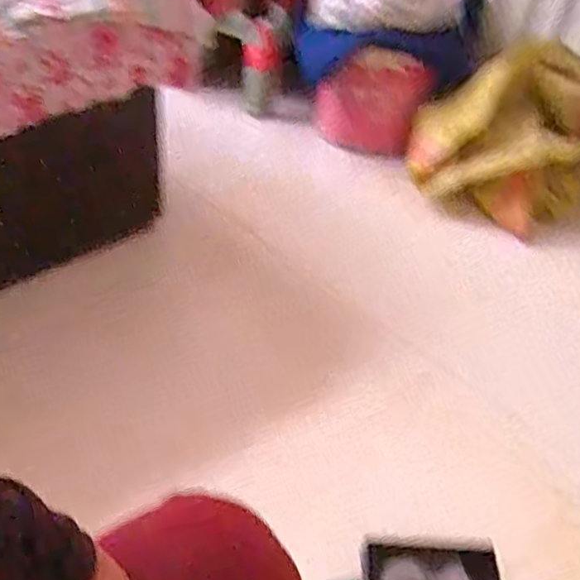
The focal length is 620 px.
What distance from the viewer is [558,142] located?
145.2 cm

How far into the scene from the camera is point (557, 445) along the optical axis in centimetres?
111.3

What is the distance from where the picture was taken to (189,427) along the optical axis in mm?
1337

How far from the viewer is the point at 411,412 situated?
1.184 m

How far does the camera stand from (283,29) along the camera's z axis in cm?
164.0

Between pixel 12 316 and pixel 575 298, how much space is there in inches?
45.81

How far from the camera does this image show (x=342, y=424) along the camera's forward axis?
3.999ft

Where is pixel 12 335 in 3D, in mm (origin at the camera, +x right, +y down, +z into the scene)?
(-569, 94, 1195)

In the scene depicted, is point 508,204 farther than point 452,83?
No

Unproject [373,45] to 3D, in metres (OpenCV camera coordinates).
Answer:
(0.194, -0.600, 1.656)

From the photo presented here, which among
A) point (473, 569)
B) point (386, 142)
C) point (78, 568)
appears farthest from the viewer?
point (386, 142)

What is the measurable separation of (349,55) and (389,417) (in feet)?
3.114

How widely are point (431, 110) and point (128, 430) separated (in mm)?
1038

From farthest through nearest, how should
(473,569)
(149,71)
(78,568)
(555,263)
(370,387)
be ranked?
(555,263) → (370,387) → (149,71) → (473,569) → (78,568)

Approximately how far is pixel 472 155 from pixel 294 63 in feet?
1.781

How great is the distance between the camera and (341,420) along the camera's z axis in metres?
1.229

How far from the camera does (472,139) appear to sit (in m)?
1.471

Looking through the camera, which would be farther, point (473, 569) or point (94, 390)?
point (94, 390)

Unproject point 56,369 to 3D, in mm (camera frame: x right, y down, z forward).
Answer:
(-498, 170, 1251)

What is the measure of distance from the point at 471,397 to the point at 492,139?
60.4cm

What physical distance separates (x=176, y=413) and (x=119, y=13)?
0.799m

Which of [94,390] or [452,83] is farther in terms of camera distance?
[452,83]

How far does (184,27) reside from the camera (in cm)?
107.3
